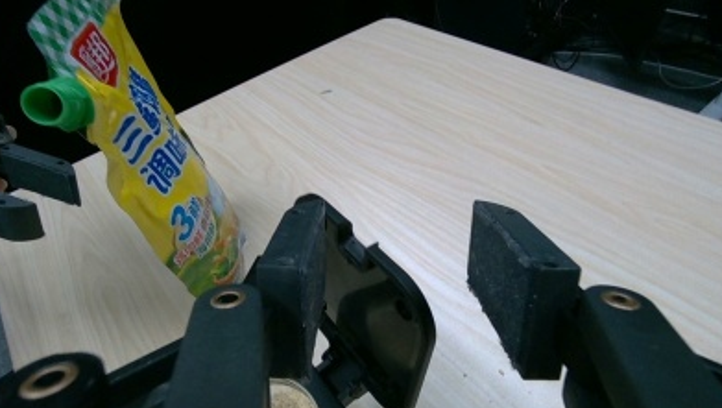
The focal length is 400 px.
Operator: Find the real distance, not the image one, between the surface at column 562, row 176 and the surface at column 370, row 152. Give it in metres.
Robot: about 0.183 m
Operator: Pick the farther one: the surface at column 562, row 54 or the surface at column 309, row 161.
Robot: the surface at column 562, row 54
Operator: From the camera's point of view, is the surface at column 481, row 187 more than 0.2 m away? (Y/N)
Robot: Y
Operator: From the camera's point of view, is the surface at column 506, row 39 or the surface at column 370, row 152 farther away?
Robot: the surface at column 506, row 39
Operator: Along the viewing direction, how far away is the surface at column 562, row 176? Give it in metres.
Robot: about 0.363 m
Operator: What's the depth to the surface at column 656, row 24? Give it in metres.
Robot: about 1.429 m
Operator: how far is the surface at column 481, row 187 from the surface at column 656, row 24 in real life
Give it in metres.
Robot: about 1.563 m
